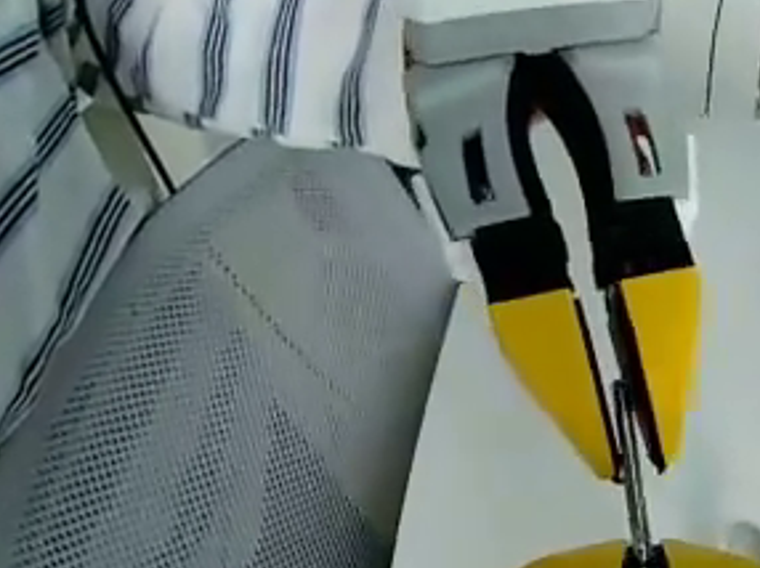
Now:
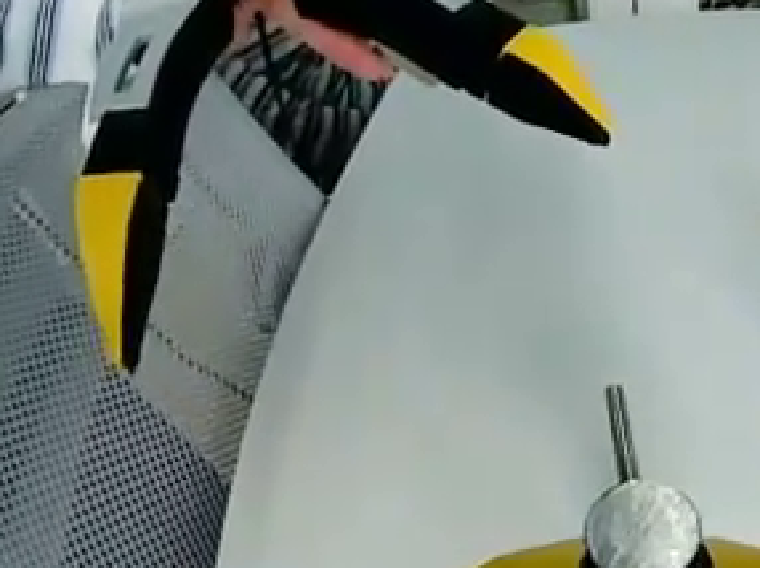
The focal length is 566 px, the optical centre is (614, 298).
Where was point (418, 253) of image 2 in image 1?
hidden
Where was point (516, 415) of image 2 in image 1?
hidden
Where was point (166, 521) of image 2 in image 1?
[330, 518]
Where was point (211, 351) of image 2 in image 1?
[368, 386]
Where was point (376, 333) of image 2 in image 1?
[516, 394]
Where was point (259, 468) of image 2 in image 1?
[425, 486]
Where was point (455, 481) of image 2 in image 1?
[582, 510]
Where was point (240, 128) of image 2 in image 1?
[393, 198]
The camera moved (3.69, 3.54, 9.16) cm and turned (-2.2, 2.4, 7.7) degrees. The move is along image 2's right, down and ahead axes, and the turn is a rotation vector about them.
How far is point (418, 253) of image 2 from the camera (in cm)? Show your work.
Match in image 1: hidden, so can't triangulate
Depth by eye ≈ 25.0 cm
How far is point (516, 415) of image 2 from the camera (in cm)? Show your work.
Match in image 1: hidden, so can't triangulate
Depth by eye ≈ 18.4 cm
